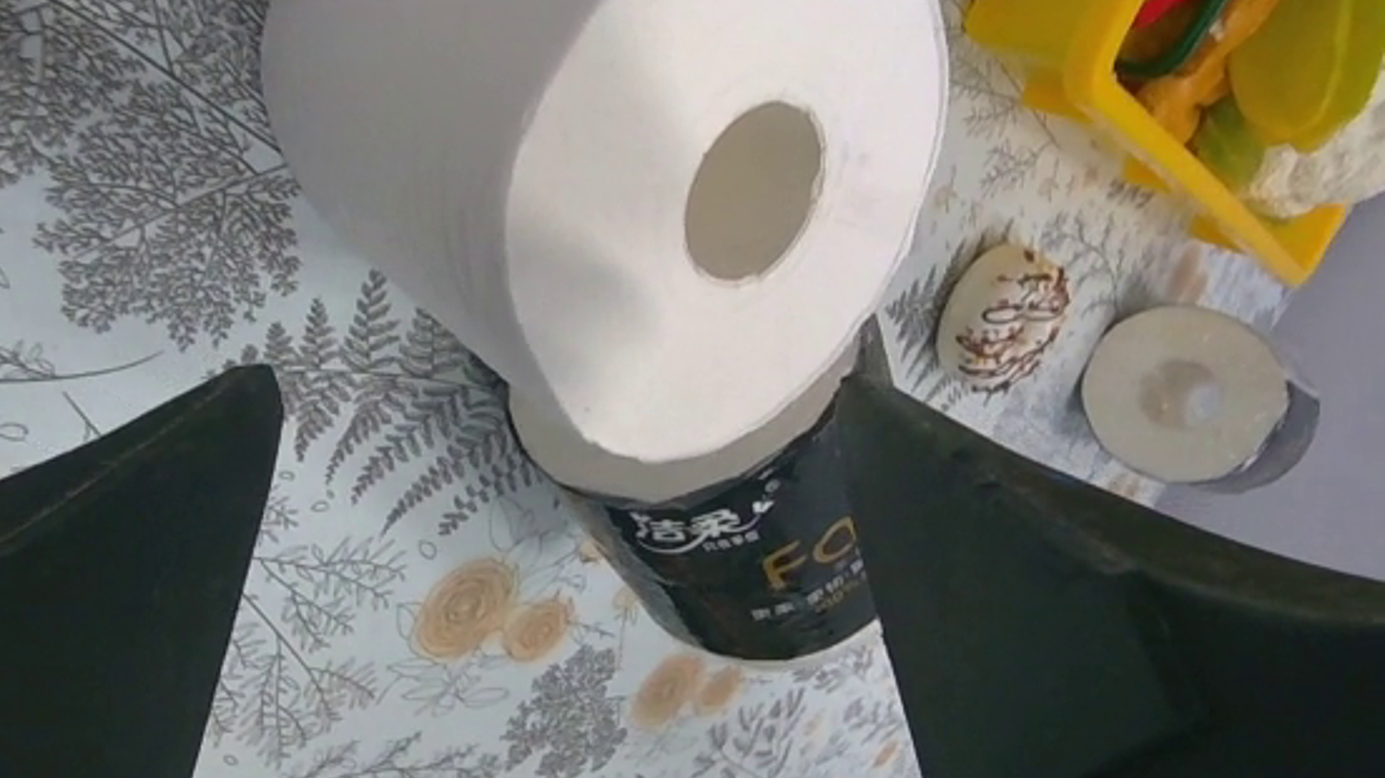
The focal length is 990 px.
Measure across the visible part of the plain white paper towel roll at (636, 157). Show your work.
Actual size ≈ 14.3 cm
Edge pixels: (267, 96), (920, 205)
Size in the image = √((920 - 267)² + (205 - 96)²) = 662 px
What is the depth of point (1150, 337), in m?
0.556
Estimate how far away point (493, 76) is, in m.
0.149
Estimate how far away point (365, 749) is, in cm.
32.9
